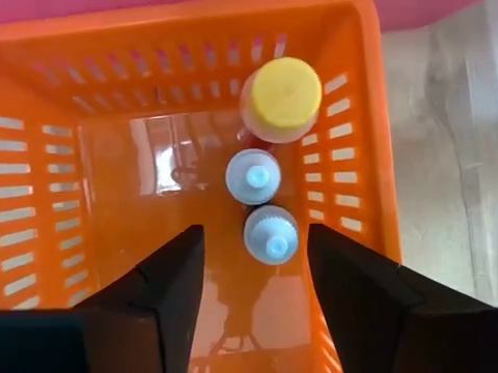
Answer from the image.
[request] Is the small white-capped bottle or the orange basket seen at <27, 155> nearer my end effector?
[reply] The small white-capped bottle
[request] how far the yellow-capped jar from gripper fingers
In cm, please.
[reply] 5.1 cm
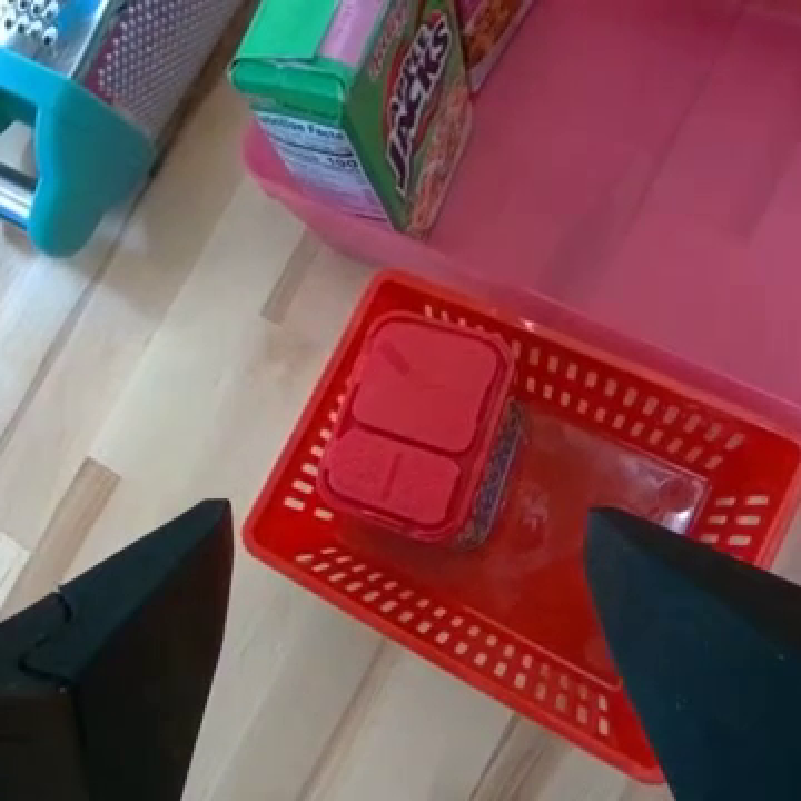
[request] Is the red tray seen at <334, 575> or the red-lidded spice jar nearer my end effector?
[reply] The red-lidded spice jar
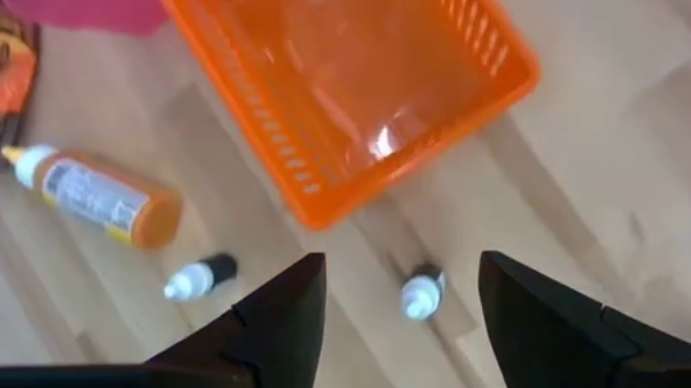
[request] Is the tiny white-capped bottle seen at <419, 293> or the orange basket seen at <346, 52> nearer my end effector?
[reply] The tiny white-capped bottle
